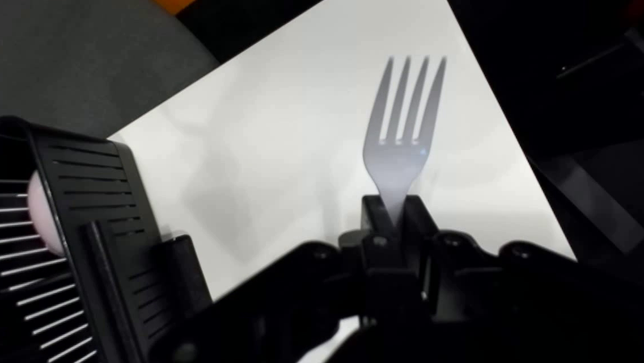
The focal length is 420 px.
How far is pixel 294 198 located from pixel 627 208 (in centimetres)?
104.6

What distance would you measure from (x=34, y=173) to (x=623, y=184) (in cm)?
120.8

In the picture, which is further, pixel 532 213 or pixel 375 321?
pixel 532 213

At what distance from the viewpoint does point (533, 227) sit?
325 mm

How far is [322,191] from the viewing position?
336mm

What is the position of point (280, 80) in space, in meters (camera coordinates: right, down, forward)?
(-0.034, -0.083, 0.339)

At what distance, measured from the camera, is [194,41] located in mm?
644

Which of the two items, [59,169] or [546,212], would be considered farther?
[546,212]

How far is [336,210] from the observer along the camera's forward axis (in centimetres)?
33.6

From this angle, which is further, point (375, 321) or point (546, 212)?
point (546, 212)

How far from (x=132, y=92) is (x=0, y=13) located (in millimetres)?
250

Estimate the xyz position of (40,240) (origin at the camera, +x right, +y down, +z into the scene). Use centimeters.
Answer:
(-19.2, 4.0, 28.0)

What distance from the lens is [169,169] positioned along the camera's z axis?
13.34 inches

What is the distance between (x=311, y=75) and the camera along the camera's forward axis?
0.34 meters

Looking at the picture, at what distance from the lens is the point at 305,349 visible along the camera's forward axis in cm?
11.6

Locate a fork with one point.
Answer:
[396,163]

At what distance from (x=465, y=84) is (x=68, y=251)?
298mm

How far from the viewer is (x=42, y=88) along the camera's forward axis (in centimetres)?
62.6
